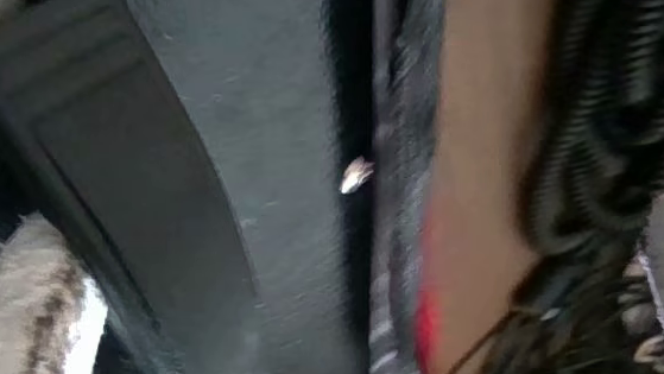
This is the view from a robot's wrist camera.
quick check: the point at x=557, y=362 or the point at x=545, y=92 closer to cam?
The point at x=545, y=92
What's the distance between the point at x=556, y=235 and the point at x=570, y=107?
Around 134 millimeters
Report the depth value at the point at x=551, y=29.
Around 510 millimeters
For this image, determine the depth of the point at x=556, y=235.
Around 626 millimeters
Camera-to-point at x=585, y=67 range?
Around 515 millimeters
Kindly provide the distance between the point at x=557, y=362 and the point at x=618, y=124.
Around 297 millimeters
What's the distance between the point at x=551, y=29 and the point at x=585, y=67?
Around 34 millimeters
